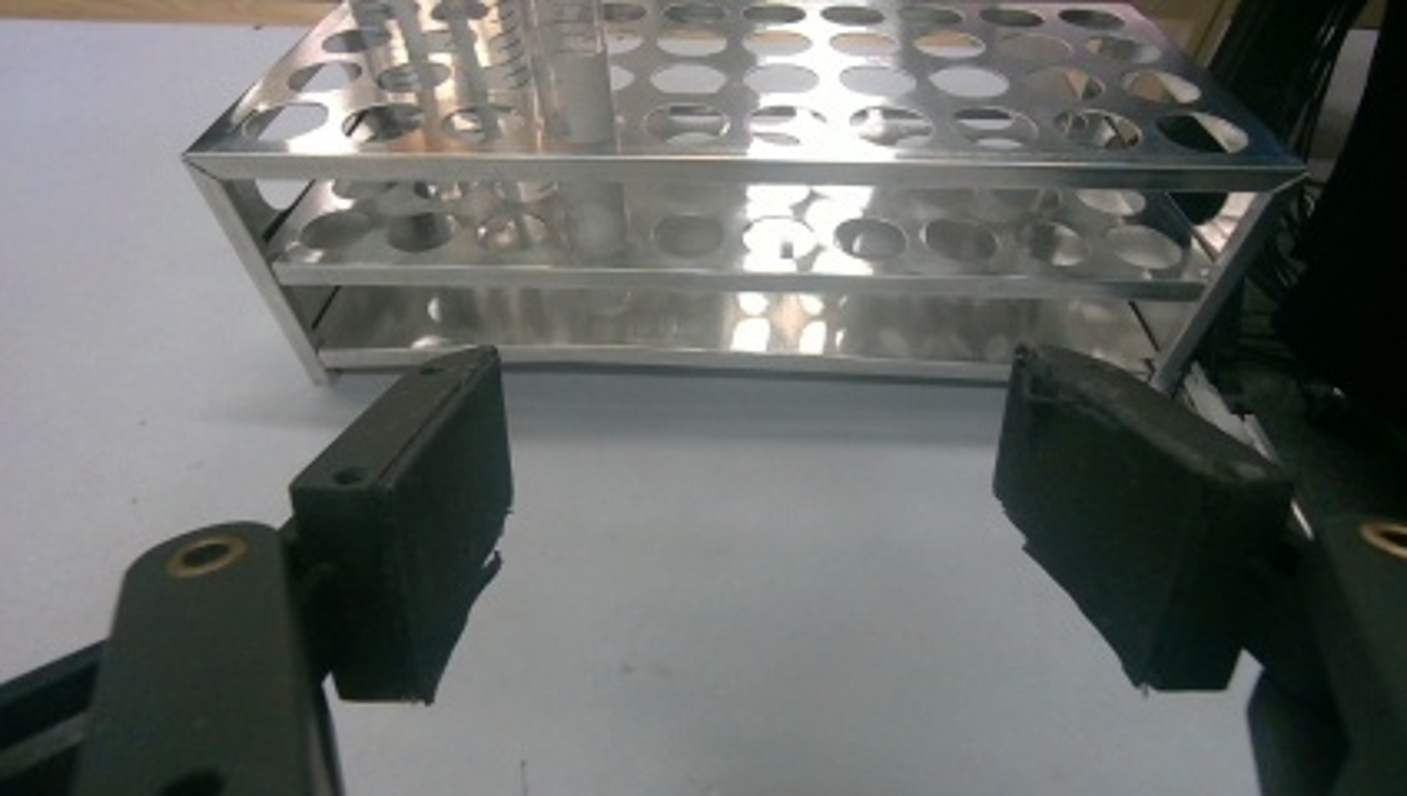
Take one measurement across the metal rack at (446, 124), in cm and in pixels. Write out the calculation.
Actual size ≈ 23.7 cm
Edges: (200, 184), (1278, 196)
Apparent size = √((1278 − 200)² + (196 − 184)²) = 1078 px
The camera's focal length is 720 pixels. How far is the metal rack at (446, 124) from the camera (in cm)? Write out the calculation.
Depth = focal length × actual size ÷ apparent size = 720 × 23.7 ÷ 1078 = 15.8 cm
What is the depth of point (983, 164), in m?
0.15
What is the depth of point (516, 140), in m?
0.16
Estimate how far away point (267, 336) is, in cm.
22.4
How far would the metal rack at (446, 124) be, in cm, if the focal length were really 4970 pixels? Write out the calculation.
Depth = focal length × actual size ÷ apparent size = 4970 × 23.7 ÷ 1078 = 109.3 cm
